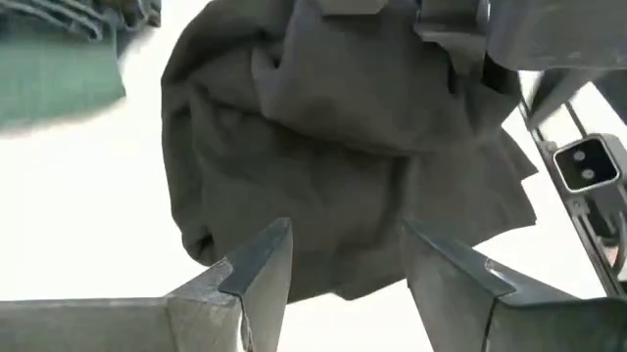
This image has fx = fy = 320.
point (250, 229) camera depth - 210 millimetres
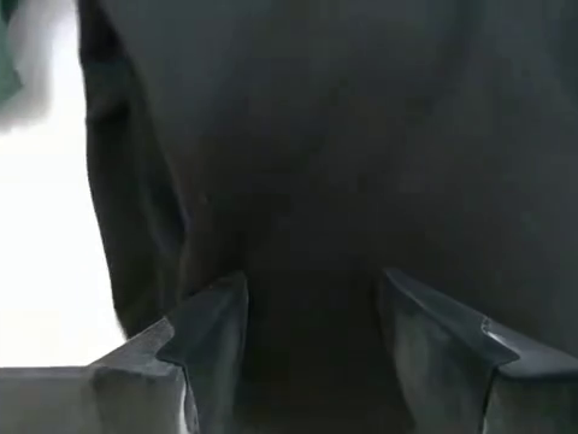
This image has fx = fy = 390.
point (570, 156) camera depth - 167 millimetres
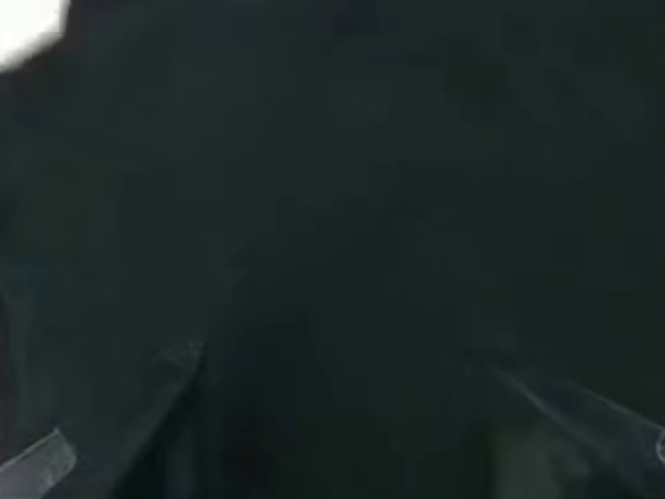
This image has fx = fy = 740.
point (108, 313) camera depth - 184 millimetres
